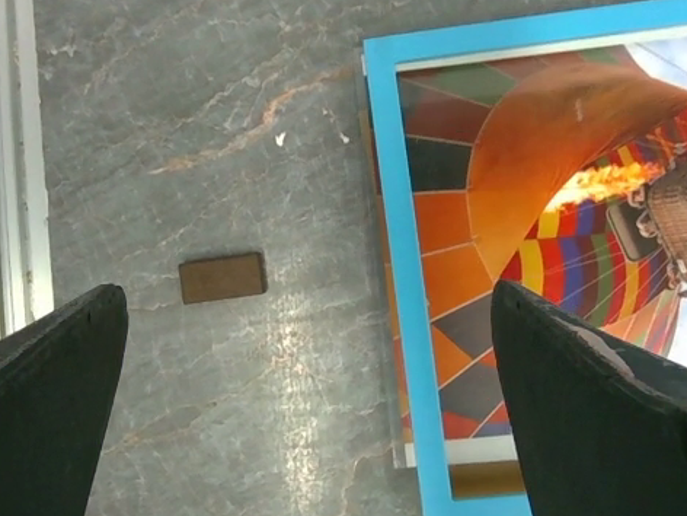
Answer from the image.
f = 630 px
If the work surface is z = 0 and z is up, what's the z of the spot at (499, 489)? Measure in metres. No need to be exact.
0.04 meters
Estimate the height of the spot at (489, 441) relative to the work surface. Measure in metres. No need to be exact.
0.02 meters
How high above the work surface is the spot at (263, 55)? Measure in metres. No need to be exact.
0.00 meters
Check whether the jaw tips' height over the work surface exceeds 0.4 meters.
No
